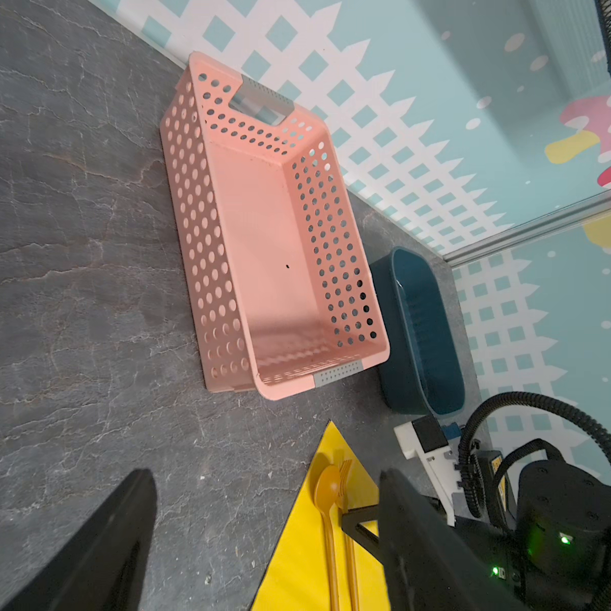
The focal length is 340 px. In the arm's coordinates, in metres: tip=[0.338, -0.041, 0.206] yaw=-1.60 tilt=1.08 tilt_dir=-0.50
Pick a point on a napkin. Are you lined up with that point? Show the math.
Napkin: pixel (299, 572)
Spot straight below the gripper: (69, 478)
Error right in the image ≈ 0.216 m
Error up in the image ≈ -0.080 m
Image right, in the arm's axes = (cos(yaw), sin(yaw)) = (cos(-1.60), sin(-1.60)) = (-0.029, -1.000)
Image up, in the arm's axes = (-sin(yaw), cos(yaw)) = (1.000, -0.029)
Move = error right × image right + error up × image up = 0.216 × (-0.029, -1.000) + (-0.080) × (1.000, -0.029) = (-0.086, -0.214) m
New position = tip + move = (0.338, -0.041) + (-0.086, -0.214) = (0.252, -0.255) m
Length of the move = √((-0.086)² + (-0.214)²) = 0.231 m
Lined up (within 0.02 m)? 0.231 ≥ 0.02, so no
